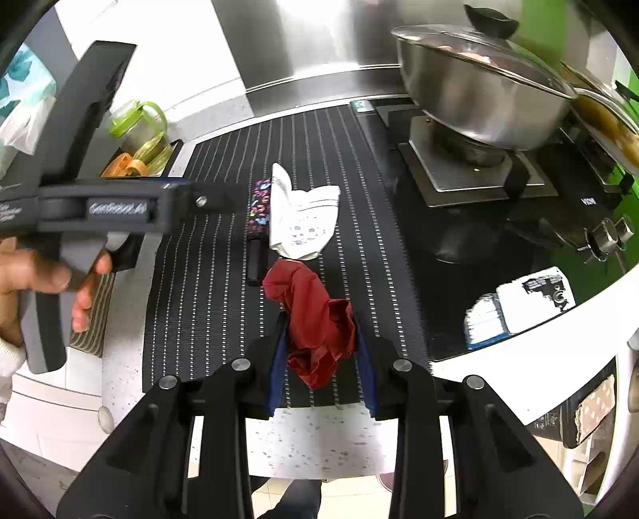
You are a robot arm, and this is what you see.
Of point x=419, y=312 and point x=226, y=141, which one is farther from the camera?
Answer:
point x=226, y=141
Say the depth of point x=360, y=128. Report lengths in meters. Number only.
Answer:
0.329
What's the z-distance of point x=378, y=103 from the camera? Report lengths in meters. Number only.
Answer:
0.352
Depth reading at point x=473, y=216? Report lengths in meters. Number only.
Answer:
0.223
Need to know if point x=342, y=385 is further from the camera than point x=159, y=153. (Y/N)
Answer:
N
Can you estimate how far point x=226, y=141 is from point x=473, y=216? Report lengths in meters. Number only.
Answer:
0.404
